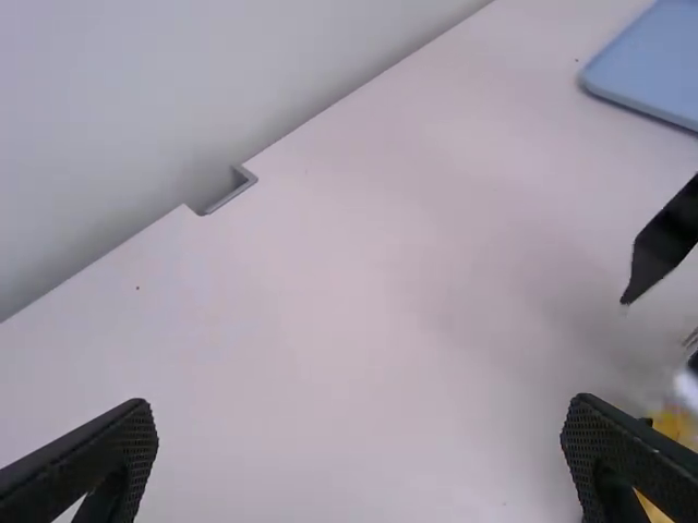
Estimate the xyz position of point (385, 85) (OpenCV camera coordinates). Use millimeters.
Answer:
(31, -208, 490)

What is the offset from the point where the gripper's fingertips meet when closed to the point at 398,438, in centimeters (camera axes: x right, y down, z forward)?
(2.4, 7.2, 16.7)

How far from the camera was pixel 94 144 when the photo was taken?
33.1 cm

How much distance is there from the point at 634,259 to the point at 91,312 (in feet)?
1.208

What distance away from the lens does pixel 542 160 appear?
0.401 metres

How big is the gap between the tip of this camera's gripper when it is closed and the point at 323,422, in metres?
0.188

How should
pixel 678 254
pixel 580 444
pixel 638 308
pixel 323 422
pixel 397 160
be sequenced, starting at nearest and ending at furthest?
pixel 580 444
pixel 678 254
pixel 323 422
pixel 638 308
pixel 397 160

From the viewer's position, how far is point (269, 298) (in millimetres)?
327

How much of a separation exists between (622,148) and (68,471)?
0.476 metres

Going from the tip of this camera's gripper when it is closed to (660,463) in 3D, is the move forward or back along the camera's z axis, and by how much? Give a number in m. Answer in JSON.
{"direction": "back", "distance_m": 0.029}

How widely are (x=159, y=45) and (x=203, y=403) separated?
27.2 centimetres

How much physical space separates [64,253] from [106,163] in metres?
0.086

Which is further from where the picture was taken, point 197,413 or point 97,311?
point 97,311

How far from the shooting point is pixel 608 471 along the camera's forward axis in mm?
80

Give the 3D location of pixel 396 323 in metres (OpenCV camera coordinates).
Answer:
(0.027, 0.042, 0.309)

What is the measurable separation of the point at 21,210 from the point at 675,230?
42.1cm

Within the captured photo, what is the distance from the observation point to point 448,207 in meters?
0.373

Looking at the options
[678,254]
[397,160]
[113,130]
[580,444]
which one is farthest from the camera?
[397,160]

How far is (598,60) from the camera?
1.586 ft

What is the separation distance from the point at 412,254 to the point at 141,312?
0.216 meters

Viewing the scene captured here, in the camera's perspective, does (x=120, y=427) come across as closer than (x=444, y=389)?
Yes

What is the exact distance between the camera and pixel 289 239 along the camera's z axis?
36.1 centimetres

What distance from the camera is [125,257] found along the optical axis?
35.9cm

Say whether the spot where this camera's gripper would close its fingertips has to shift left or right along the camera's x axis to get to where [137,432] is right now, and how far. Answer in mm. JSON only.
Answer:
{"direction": "left", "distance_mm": 46}

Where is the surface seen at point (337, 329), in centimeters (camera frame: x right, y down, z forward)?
(-1.5, 4.6, 30.8)

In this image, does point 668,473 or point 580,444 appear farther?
point 580,444

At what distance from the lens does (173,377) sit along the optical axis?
0.292 meters
